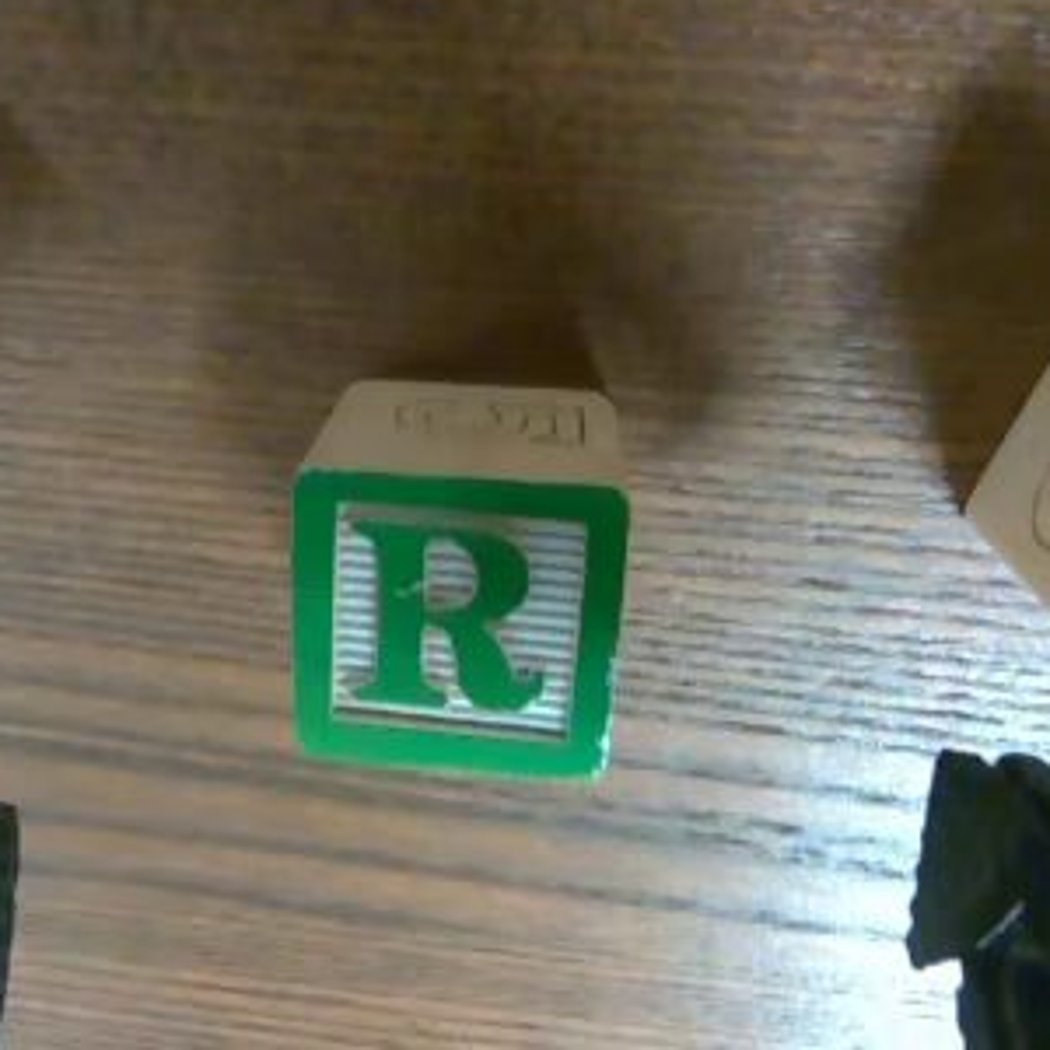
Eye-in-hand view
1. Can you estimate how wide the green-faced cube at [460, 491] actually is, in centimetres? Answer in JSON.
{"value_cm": 3.0}
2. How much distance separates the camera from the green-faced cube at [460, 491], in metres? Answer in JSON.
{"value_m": 0.102}
